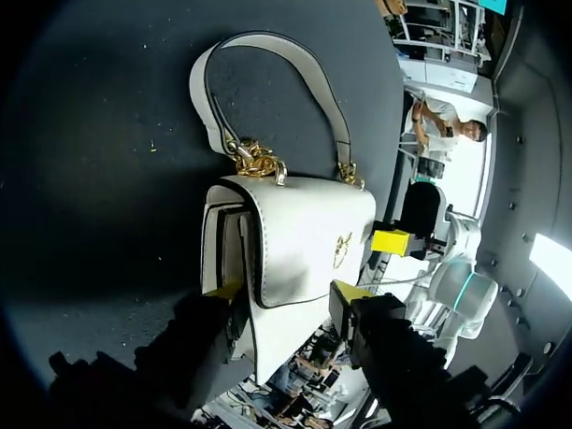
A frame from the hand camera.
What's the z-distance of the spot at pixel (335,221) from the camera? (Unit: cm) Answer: About 14.3 cm from the camera.
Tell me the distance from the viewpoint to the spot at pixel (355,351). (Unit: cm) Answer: Approximately 6.5 cm.
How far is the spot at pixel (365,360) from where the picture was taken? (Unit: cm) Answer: Approximately 5.4 cm.
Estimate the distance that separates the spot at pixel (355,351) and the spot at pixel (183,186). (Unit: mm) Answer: 111 mm
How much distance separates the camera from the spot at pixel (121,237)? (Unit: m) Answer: 0.069 m, roughly.
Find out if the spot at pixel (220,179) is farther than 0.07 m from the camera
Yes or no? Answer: Yes.
